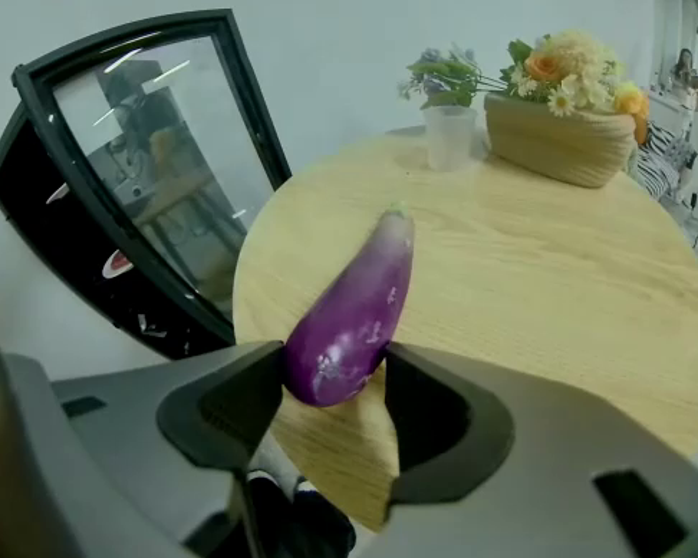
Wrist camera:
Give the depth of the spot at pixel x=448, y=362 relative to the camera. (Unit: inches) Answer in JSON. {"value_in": 2.8}
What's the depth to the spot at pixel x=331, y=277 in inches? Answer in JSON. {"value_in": 7.0}
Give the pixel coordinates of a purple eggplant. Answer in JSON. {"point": [355, 307]}
